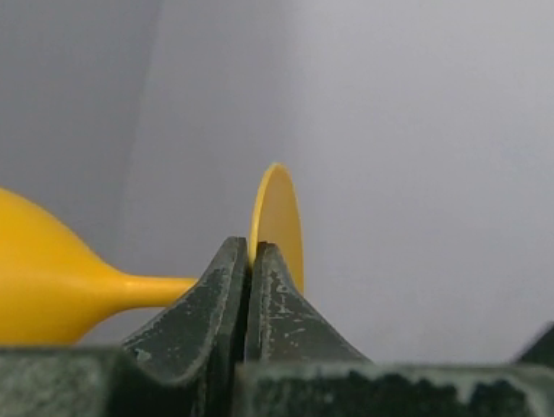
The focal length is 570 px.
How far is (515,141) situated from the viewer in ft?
2.265

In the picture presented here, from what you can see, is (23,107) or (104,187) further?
(104,187)

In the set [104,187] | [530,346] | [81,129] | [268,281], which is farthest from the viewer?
[104,187]

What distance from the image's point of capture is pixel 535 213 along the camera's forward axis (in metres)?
0.693

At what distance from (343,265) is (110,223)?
1.369 feet

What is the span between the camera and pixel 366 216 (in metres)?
0.777

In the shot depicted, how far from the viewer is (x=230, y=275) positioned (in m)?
0.112

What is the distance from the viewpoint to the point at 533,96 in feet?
2.217

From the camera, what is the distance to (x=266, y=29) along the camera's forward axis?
31.19 inches

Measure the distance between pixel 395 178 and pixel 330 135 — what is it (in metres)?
0.107

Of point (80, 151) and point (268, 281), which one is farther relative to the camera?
point (80, 151)

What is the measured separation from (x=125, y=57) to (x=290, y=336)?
0.818 metres

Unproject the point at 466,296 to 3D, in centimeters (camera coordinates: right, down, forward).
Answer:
(24.7, 11.4, 74.0)

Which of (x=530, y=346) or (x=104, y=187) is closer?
(x=530, y=346)

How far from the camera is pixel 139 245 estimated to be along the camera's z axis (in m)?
0.967

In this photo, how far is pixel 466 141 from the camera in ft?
2.335

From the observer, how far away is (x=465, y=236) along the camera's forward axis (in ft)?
2.391

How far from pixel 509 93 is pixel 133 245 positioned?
63.7 cm

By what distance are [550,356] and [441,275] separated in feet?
1.438

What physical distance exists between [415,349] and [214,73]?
489mm

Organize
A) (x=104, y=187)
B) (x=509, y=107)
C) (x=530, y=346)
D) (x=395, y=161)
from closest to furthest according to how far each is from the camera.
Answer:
(x=530, y=346) → (x=509, y=107) → (x=395, y=161) → (x=104, y=187)

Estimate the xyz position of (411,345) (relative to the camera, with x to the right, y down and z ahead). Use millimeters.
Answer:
(184, 187, 783)

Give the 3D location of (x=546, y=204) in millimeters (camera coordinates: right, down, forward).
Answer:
(328, -5, 687)
